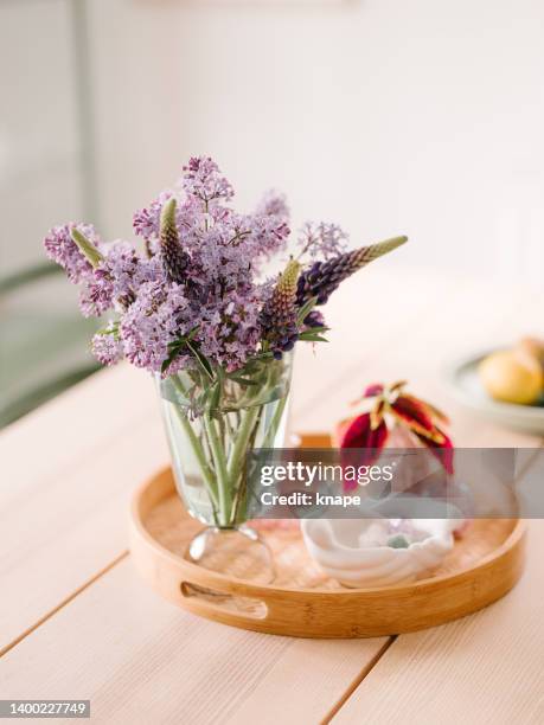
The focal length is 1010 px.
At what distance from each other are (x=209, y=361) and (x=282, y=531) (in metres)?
0.35

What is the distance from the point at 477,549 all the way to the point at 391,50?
2.51m

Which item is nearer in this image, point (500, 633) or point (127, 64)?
point (500, 633)

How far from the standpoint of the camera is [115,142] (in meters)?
3.91

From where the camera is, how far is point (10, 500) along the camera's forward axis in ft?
4.36

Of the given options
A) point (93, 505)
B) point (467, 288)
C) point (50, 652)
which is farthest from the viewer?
point (467, 288)

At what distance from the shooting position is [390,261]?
357cm

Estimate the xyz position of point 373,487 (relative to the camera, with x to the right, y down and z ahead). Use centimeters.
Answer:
(12, 15, 123)

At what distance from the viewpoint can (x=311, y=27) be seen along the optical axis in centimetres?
347

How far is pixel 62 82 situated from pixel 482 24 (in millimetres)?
1522

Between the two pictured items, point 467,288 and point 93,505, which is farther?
point 467,288

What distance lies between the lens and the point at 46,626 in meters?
1.06

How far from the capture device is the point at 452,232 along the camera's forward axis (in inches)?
139

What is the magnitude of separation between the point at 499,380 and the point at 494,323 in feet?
1.28

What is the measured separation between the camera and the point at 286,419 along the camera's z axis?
1088 millimetres

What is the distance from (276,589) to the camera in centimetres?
103

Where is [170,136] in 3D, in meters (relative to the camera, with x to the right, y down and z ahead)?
(-0.39, -0.87, 3.89)

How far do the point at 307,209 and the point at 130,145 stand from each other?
2.51ft

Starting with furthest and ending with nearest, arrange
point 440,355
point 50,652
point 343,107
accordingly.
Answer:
point 343,107 > point 440,355 > point 50,652

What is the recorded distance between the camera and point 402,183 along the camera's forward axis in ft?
11.5

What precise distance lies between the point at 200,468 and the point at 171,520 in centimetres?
22

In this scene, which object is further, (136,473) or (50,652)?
(136,473)

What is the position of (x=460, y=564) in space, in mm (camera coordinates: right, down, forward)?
(217, 233, 1167)
